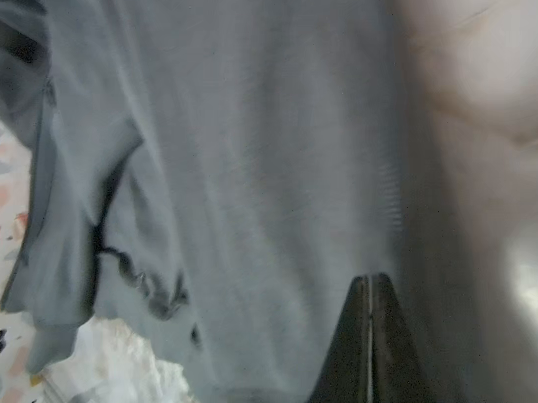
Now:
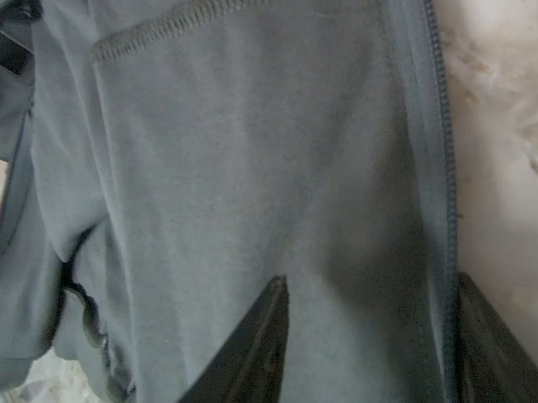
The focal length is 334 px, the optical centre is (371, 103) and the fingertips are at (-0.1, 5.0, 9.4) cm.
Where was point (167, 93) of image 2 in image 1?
out of view
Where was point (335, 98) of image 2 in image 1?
out of view
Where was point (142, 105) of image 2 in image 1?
out of view
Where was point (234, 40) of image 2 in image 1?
out of view
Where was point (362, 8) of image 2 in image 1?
out of view
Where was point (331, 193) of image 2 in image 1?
[311, 3]
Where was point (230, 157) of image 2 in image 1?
out of view
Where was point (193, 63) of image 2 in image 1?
out of view
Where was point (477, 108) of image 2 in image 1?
out of view
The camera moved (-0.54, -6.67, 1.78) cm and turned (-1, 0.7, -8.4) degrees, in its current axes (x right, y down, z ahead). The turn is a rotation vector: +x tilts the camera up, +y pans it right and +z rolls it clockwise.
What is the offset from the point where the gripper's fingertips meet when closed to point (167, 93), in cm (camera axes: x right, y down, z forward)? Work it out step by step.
Same point in image 1: out of view, so can't triangulate
Depth by eye ~ 11.3 cm
Right of the camera = (x - centre x) * depth / focal length = (167 - 371) * 11.3 / 334 = -6.9 cm
Down from the camera = (y - centre y) * depth / focal length = (93 - 103) * 11.3 / 334 = -0.3 cm
Offset = (right, down, depth) - fingertips = (-6.9, -0.3, 11.3) - (-0.1, 5.0, 9.4) = (-6.8, -5.3, 1.9) cm
Would closing now pinch that exact spot? no
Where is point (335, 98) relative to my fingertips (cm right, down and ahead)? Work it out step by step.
Same point in image 1: out of view, so can't triangulate
Depth by eye ~ 10.1 cm
Right of the camera = (x - centre x) * depth / focal length = (335 - 371) * 10.1 / 334 = -1.1 cm
Down from the camera = (y - centre y) * depth / focal length = (98 - 103) * 10.1 / 334 = -0.2 cm
Offset = (right, down, depth) - fingertips = (-1.1, -0.2, 10.1) - (-0.1, 5.0, 9.4) = (-1.0, -5.2, 0.7) cm
Would closing now pinch that exact spot? no
